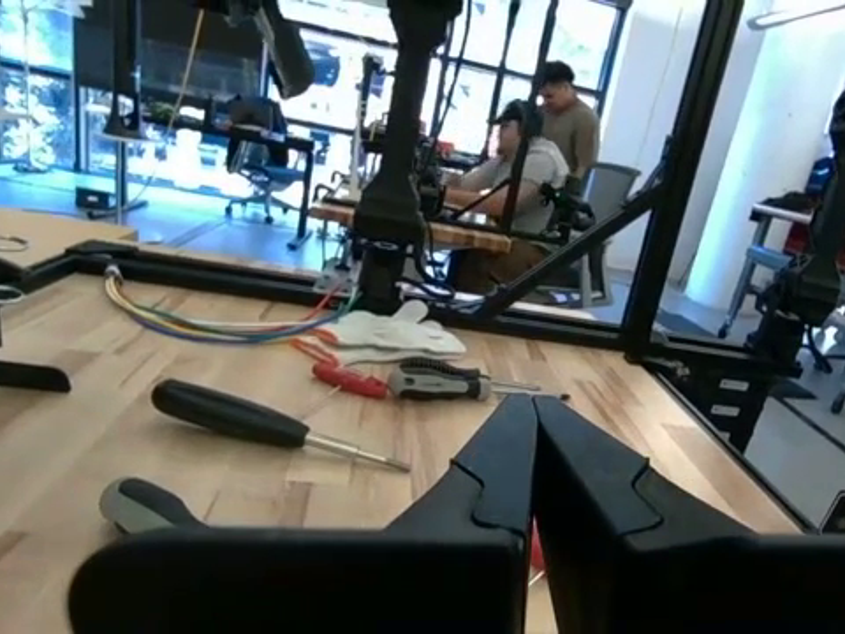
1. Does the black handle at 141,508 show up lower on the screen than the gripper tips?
yes
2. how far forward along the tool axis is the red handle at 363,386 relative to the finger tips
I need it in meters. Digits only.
0.378
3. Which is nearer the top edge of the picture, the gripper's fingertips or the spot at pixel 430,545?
the gripper's fingertips
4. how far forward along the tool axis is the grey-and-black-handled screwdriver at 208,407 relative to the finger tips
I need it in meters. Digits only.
0.273
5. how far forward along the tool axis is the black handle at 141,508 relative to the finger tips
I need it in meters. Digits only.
0.172
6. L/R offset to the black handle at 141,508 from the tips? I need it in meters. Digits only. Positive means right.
-0.203
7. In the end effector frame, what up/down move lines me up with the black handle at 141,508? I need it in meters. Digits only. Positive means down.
0.154
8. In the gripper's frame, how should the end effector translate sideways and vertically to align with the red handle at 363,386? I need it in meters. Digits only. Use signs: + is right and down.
-0.116, 0.177
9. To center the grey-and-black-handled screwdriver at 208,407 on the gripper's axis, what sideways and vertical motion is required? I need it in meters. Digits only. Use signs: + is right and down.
-0.208, 0.143
